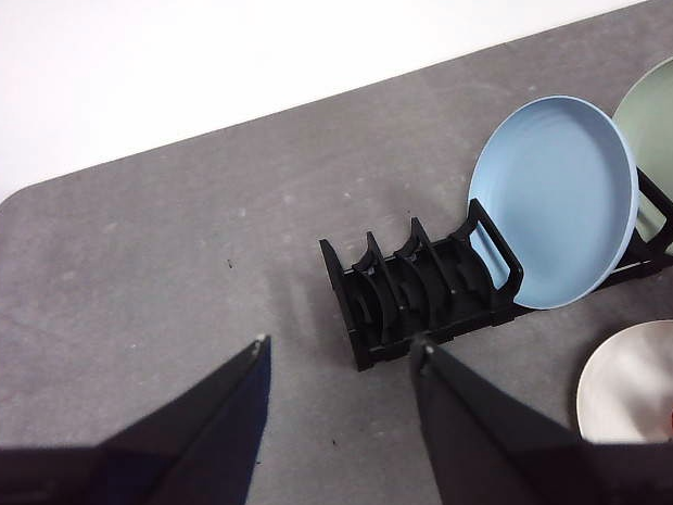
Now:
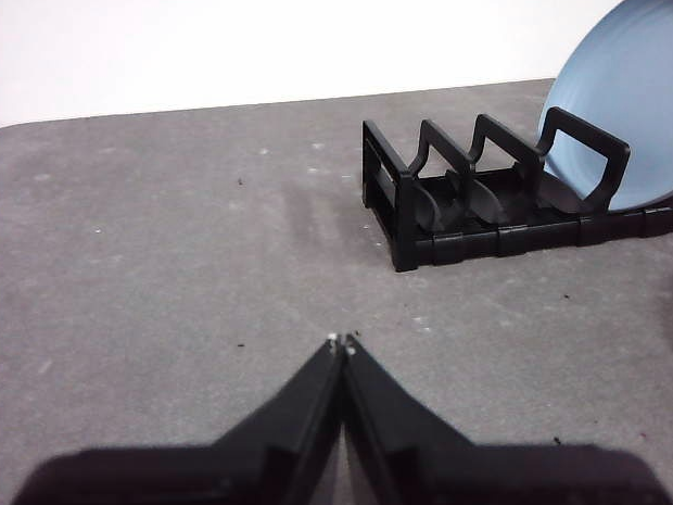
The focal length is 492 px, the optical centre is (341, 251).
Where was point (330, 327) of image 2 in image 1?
[315, 438]
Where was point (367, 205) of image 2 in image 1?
[334, 288]
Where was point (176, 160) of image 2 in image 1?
[171, 236]
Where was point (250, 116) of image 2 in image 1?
[223, 153]
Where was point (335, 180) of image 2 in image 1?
[307, 252]
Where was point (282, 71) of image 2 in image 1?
[243, 93]
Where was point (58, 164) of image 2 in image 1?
[75, 254]
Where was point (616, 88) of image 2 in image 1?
[528, 178]
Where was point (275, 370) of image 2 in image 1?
[283, 483]
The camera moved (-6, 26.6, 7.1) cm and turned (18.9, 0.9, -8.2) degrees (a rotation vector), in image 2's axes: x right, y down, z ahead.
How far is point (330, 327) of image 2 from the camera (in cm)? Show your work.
In image 1: (315, 438)
Lens distortion: small
Corrected for the turn = (315, 438) rotated by (-18.9, -0.9, 8.2) degrees = (255, 651)
Shift in y = 651 - 327 = 324 px
Pixels from centre = 651 - 251 = 400 px
Depth = (focal length * move down - pixels from centre * move ahead) / shift = (492 * 26.6 - 400 * 7.1) / 324 = (13087.2 - 2840) / 324 = 10247.2 / 324 = 31.6 cm
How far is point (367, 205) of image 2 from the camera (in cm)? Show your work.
In image 1: (334, 288)
Lens distortion: small
Corrected for the turn = (334, 288) rotated by (-18.9, -0.9, 8.2) degrees = (307, 459)
Shift in y = 459 - 205 = 254 px
Pixels from centre = 459 - 251 = 208 px
Depth = (focal length * move down - pixels from centre * move ahead) / shift = (492 * 26.6 - 208 * 7.1) / 254 = (13087.2 - 1476.8) / 254 = 11610.4 / 254 = 45.7 cm
